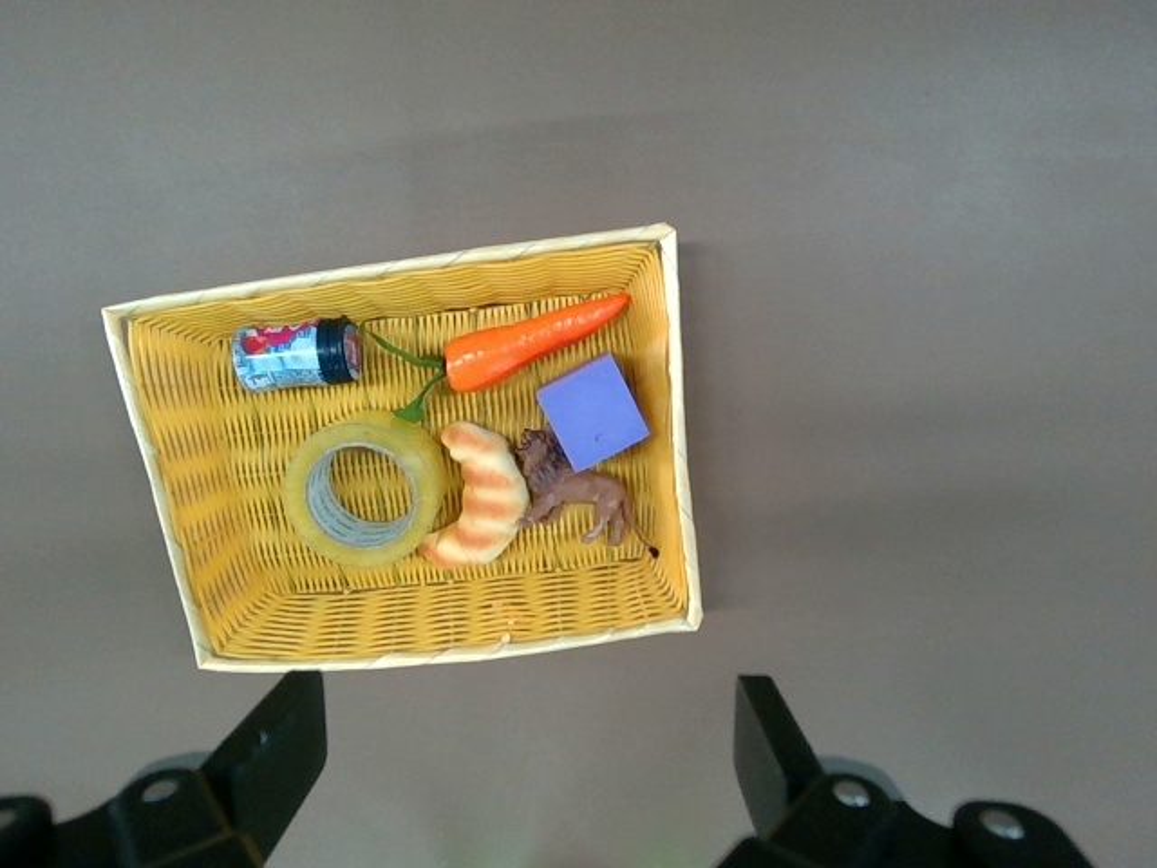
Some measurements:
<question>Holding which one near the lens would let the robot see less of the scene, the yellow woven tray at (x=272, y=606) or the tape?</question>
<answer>The yellow woven tray.</answer>
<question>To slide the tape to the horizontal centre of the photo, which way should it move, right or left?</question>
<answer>Right.</answer>
